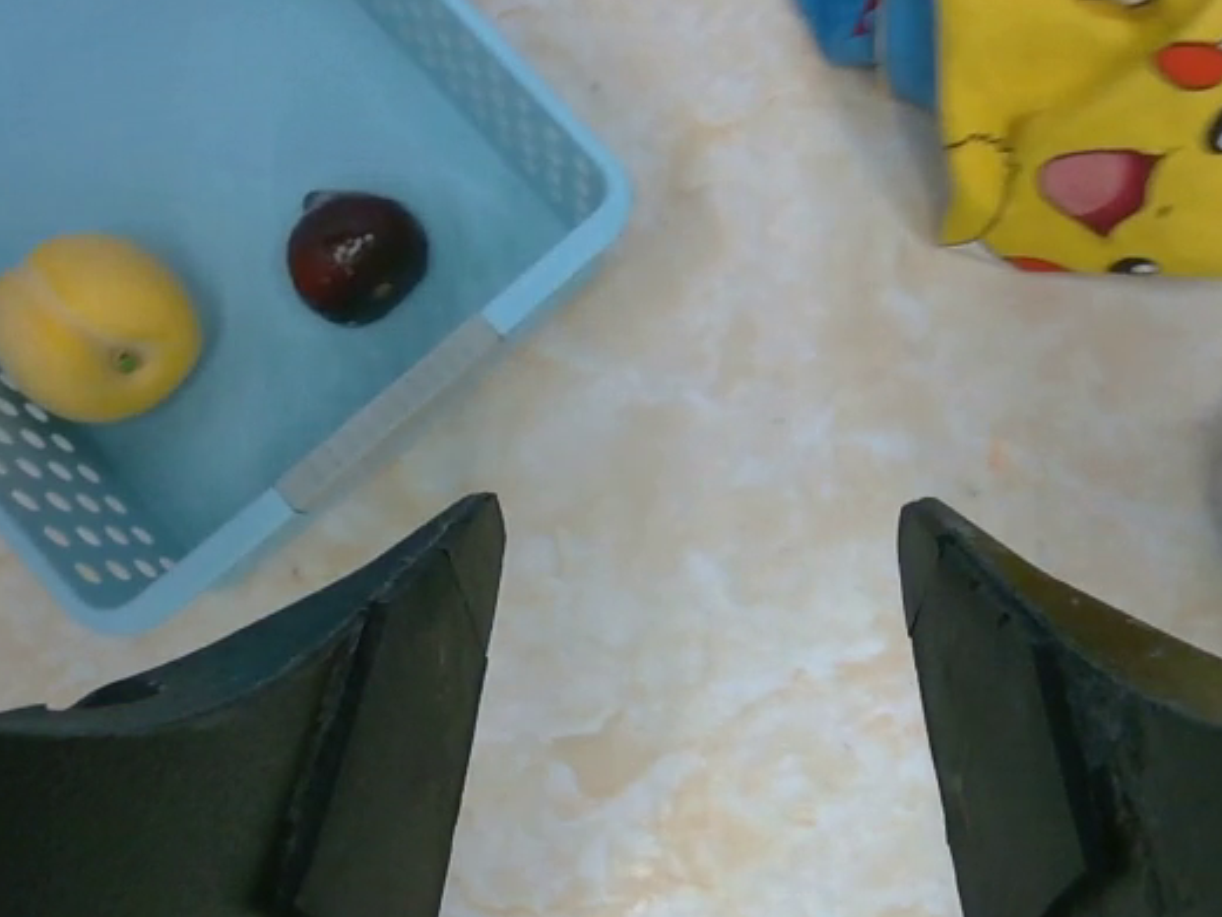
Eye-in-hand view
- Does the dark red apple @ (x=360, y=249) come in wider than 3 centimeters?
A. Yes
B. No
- A
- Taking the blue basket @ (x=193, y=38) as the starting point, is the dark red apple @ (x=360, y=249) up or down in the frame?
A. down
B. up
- A
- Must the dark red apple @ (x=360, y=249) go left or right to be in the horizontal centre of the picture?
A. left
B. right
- B
